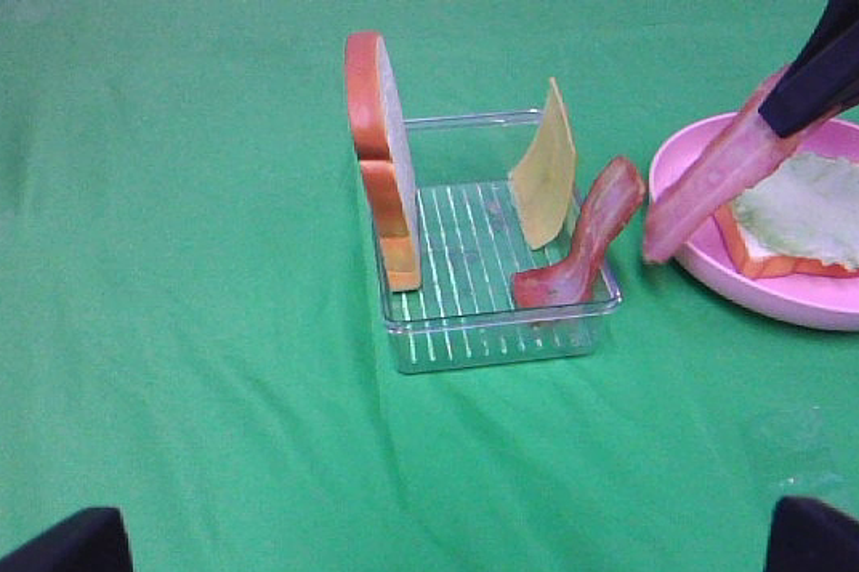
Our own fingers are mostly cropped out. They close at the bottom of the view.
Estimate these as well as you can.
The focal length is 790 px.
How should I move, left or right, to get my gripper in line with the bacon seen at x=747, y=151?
I'm going with right.
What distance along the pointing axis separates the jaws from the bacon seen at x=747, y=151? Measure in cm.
Approximately 34.4 centimeters.
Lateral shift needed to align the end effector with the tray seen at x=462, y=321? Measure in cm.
1.3 centimeters to the right or so.
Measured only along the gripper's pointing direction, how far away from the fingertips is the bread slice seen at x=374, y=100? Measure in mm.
327 millimeters ahead.
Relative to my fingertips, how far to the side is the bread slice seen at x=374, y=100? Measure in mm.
Approximately 33 millimeters to the left.
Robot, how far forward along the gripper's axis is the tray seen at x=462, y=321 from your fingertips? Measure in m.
0.314 meters more.
